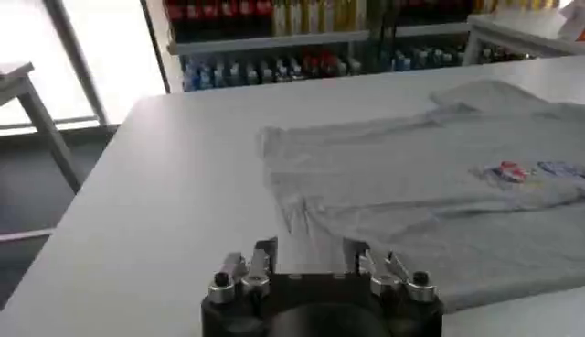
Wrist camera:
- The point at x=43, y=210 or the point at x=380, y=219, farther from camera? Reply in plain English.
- the point at x=43, y=210
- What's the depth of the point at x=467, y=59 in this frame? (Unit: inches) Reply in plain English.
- Maybe 52.9 inches.
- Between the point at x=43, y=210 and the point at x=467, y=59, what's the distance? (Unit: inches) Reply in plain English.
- The distance is about 87.0 inches.
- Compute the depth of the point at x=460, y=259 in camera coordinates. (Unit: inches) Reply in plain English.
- Maybe 11.4 inches.
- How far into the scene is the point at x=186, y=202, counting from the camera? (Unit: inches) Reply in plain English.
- 14.8 inches from the camera.
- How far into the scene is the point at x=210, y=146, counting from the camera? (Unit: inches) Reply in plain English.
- Around 18.9 inches.
